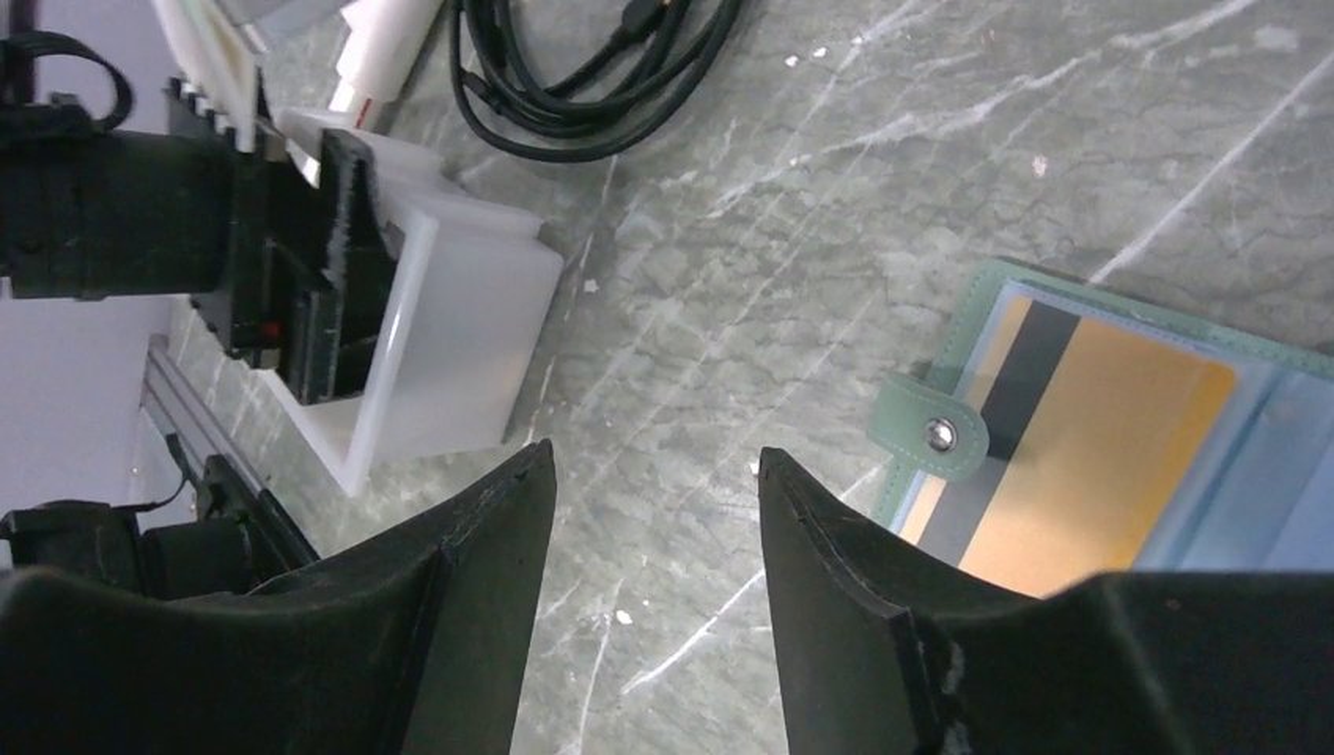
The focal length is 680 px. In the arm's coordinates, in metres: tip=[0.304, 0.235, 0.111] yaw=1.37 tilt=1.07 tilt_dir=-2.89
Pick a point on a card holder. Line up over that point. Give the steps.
Card holder: pixel (1127, 455)
Going straight down, the gripper lands at: (851, 438)
Offset right in the picture ≈ 0.079 m
Offset up in the picture ≈ -0.001 m
Picture right, in the arm's axes = (cos(yaw), sin(yaw)) = (cos(1.37), sin(1.37)) = (0.199, 0.980)
Picture up, in the arm's axes = (-sin(yaw), cos(yaw)) = (-0.980, 0.199)
Move = offset right × picture right + offset up × picture up = 0.079 × (0.199, 0.980) + (-0.001) × (-0.980, 0.199) = (0.017, 0.077) m
Goal = tip + move = (0.304, 0.235) + (0.017, 0.077) = (0.321, 0.312) m
Length of the move = √(0.017² + 0.077²) = 0.079 m
Lined up before the move (within 0.02 m)? 0.079 ≥ 0.02, so no
